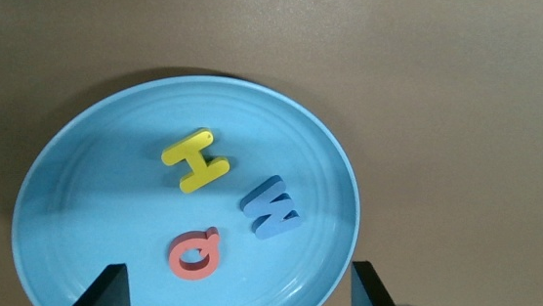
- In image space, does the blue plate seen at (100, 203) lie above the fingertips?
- Yes
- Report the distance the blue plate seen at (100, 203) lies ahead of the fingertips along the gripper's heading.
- 2.4 inches
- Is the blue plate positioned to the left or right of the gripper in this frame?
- Left
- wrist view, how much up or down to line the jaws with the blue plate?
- 0.4 inches up
